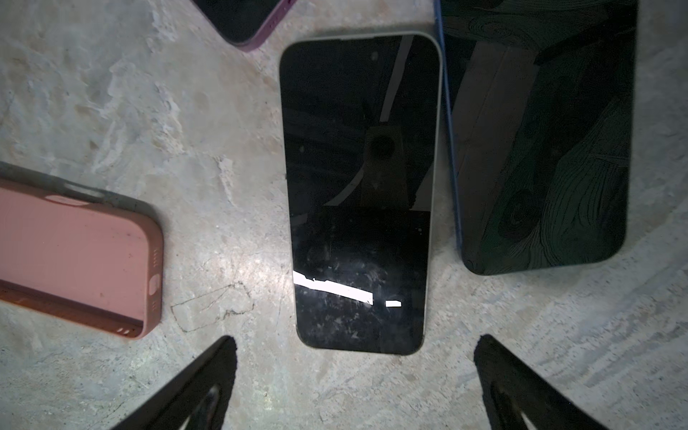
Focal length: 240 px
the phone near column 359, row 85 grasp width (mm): 70
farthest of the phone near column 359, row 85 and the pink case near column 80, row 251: pink case
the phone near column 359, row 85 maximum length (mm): 146
